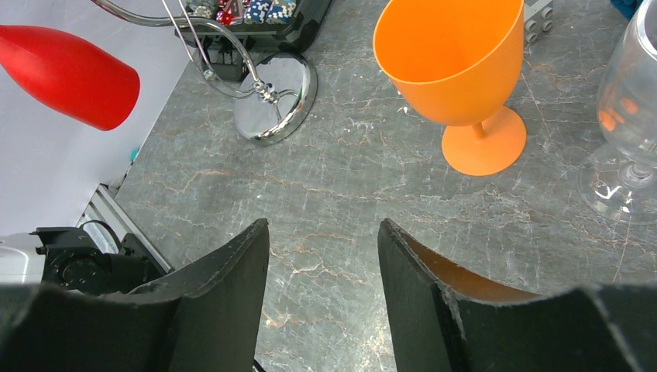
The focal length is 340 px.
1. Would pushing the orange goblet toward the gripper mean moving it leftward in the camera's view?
Yes.
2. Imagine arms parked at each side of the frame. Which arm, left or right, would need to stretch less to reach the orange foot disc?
Right.
